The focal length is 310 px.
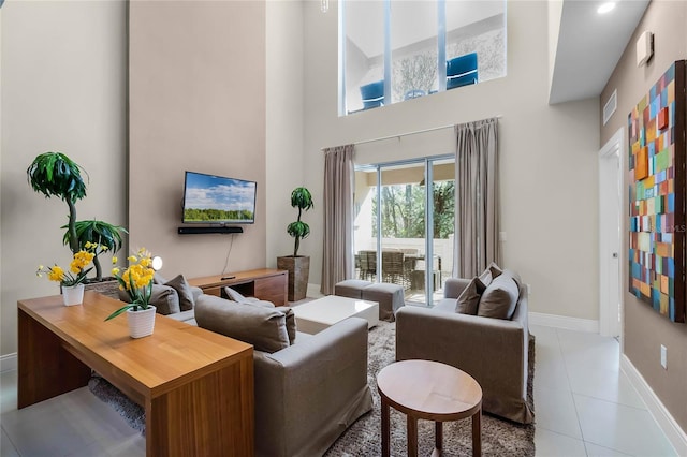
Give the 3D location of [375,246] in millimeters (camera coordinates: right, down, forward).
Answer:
(555, 310, 5430)

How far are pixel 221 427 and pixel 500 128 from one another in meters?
4.44

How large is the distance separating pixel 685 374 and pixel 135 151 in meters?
4.99

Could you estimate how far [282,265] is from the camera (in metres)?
5.12

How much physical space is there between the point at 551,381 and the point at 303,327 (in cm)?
216

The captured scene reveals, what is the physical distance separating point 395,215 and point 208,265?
2.99m

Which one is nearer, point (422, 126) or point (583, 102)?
point (583, 102)

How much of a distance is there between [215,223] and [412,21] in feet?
14.5

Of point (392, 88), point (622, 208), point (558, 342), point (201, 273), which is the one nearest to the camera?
point (622, 208)

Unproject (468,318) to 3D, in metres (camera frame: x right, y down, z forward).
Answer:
(0.88, 0.63, 2.18)

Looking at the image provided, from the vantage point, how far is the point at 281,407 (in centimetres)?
143

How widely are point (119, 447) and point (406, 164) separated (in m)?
4.62

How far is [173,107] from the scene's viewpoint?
3.96 metres

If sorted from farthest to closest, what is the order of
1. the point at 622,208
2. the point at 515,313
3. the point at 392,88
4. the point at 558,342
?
1. the point at 392,88
2. the point at 558,342
3. the point at 622,208
4. the point at 515,313

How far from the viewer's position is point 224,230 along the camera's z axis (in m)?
4.54

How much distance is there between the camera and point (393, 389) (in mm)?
1485

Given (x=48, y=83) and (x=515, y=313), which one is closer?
(x=515, y=313)

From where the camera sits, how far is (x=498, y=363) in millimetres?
2020

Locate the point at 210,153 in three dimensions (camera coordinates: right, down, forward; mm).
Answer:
(-1890, -1064, 4418)

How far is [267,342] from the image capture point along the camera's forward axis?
62.7 inches

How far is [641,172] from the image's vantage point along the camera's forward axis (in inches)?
88.0

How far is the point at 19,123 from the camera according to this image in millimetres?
2854
